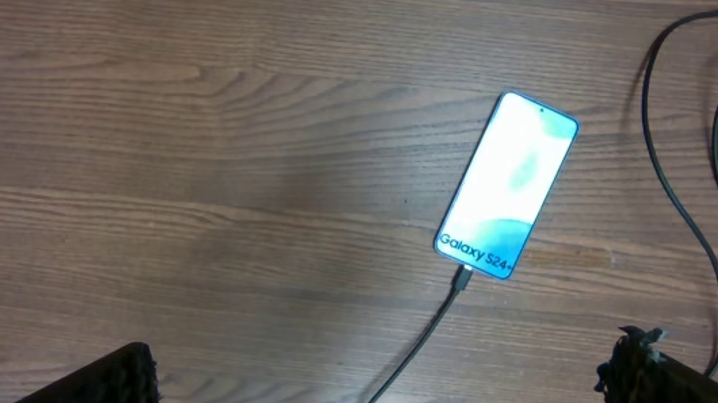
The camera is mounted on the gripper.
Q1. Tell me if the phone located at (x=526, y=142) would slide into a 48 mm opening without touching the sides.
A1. No.

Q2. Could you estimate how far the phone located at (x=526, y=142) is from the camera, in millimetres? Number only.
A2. 390

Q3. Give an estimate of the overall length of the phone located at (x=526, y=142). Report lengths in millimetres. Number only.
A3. 157

